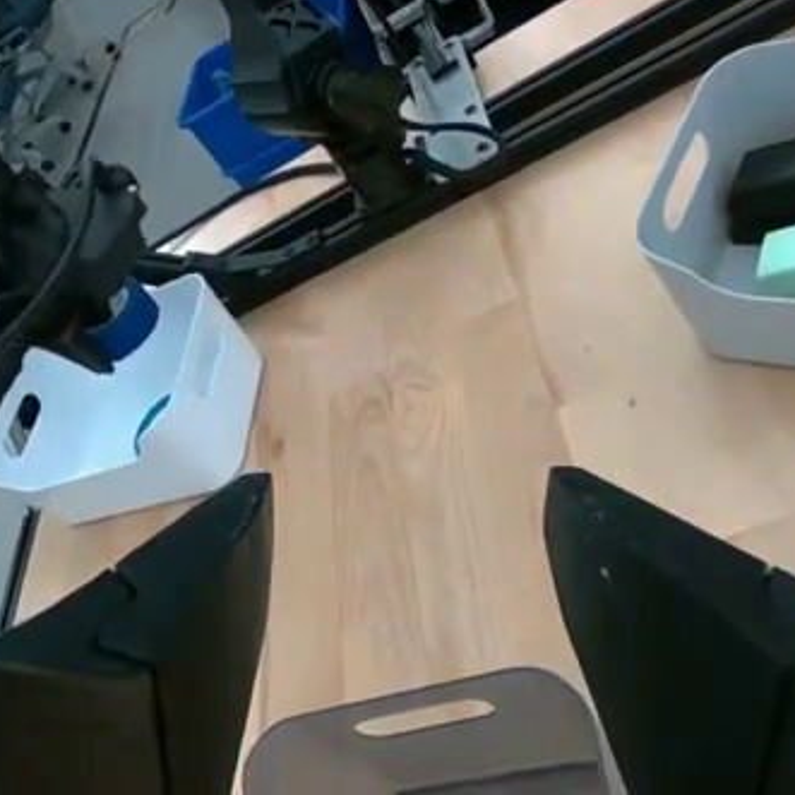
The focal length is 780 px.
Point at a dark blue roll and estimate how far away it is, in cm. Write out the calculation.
Position in the image: (128, 327)
Endpoints: (105, 352), (148, 295)
Apparent size = √((148 − 105)² + (352 − 295)²) = 71 px
True size ≈ 4.4 cm
Distance from the camera = focal length × true size ÷ apparent size = 780 × 4.4 ÷ 71 = 48.3 cm
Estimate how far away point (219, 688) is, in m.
0.076
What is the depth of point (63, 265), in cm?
40.2
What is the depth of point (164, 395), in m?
0.594
